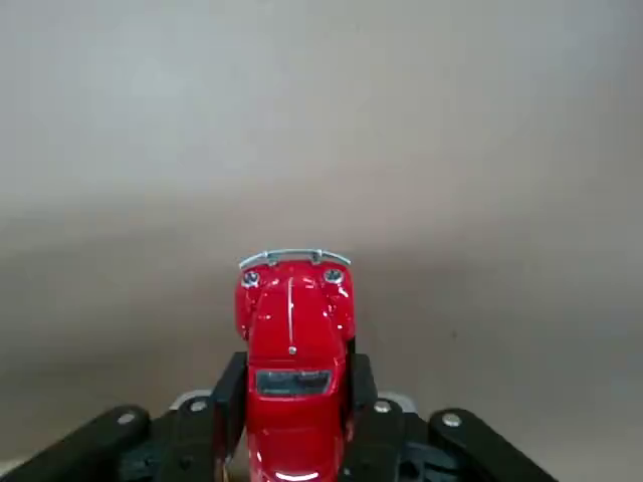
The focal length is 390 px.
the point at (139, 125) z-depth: 35 cm
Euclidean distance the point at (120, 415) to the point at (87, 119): 33 cm
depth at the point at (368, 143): 36 cm
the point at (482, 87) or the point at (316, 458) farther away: the point at (482, 87)
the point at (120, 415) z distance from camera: 10 cm
